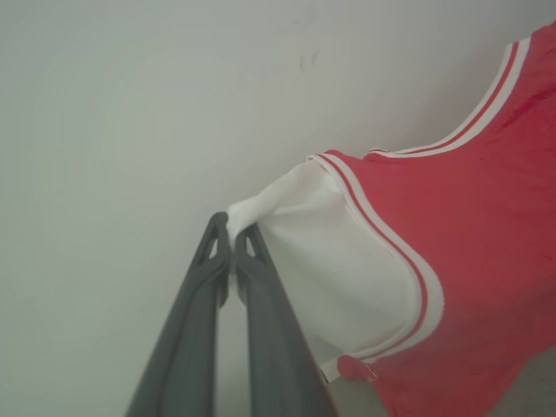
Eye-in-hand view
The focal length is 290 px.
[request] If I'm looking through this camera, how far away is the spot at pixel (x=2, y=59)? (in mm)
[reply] 186 mm or so.
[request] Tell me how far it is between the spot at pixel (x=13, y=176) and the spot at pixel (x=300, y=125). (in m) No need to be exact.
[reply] approx 0.27 m
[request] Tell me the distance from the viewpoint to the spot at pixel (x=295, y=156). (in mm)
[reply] 291 mm.
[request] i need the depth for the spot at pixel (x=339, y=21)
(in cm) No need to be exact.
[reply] Maybe 24 cm.
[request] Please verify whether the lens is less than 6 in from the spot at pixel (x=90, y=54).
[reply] Nope
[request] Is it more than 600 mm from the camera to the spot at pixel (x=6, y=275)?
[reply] Nope
